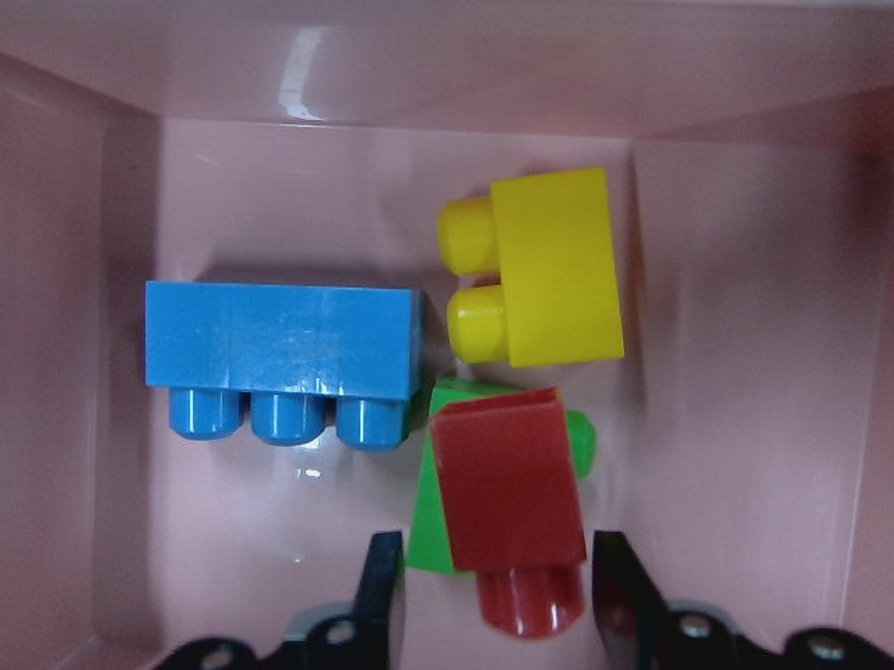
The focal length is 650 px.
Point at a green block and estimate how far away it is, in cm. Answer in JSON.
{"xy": [429, 543], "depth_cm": 22.3}
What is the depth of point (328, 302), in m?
0.222
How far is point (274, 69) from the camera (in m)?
0.199
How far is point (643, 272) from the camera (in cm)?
24.6
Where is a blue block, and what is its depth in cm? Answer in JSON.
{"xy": [294, 348], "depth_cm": 22.4}
